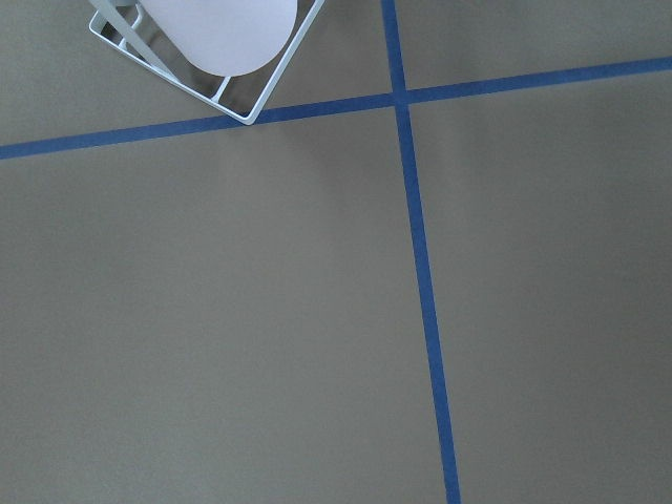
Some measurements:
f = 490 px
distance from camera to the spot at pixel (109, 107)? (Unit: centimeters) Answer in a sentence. The spot at pixel (109, 107) has a depth from the camera of 36 centimeters.
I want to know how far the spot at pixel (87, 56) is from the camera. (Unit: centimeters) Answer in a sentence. Along the camera's viewing axis, the spot at pixel (87, 56) is 36 centimeters out.
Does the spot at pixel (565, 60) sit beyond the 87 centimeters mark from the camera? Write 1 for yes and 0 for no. 0
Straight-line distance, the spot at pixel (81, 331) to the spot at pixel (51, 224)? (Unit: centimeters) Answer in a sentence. Taking depth into account, the spot at pixel (81, 331) and the spot at pixel (51, 224) are 8 centimeters apart.
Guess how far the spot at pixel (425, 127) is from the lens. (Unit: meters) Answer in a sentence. From the lens, the spot at pixel (425, 127) is about 0.36 meters away.
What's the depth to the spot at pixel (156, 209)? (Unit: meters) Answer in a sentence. The estimated depth of the spot at pixel (156, 209) from the camera is 0.36 meters.
